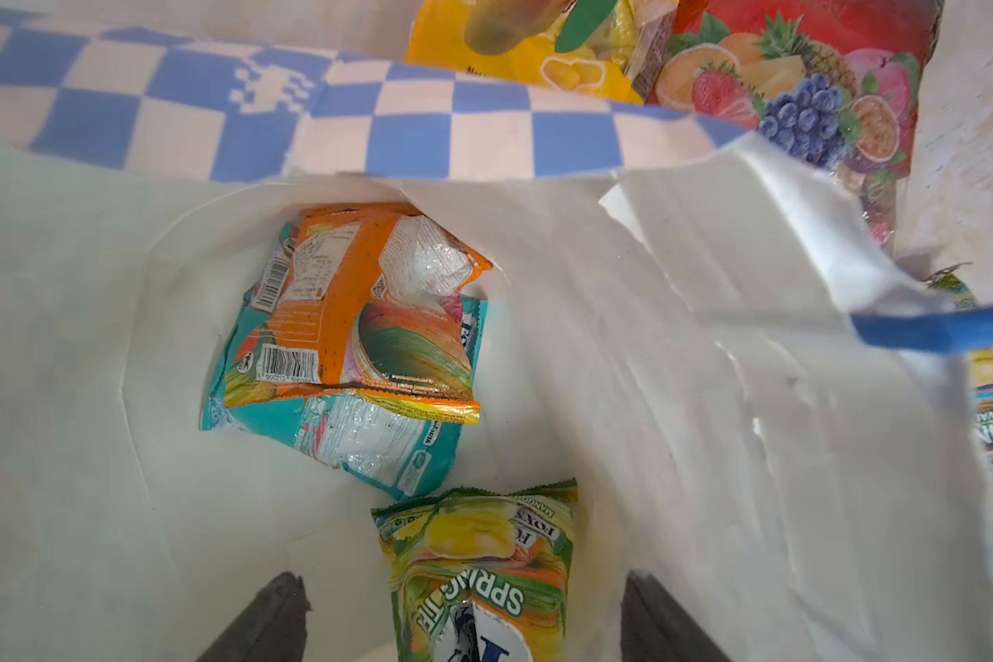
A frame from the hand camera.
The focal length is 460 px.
Which has less clearance from the photo's top edge, the green packet at pixel (490, 626) or the teal packet at pixel (383, 448)?
Answer: the teal packet
Quick one, camera's view: which side of the teal packet at pixel (383, 448) is farther from the gripper, left or right?
Answer: left
If pixels are streamed from the bottom row upward, does the teal packet at pixel (383, 448) arrive before the orange packet at pixel (361, 305)?
Answer: yes
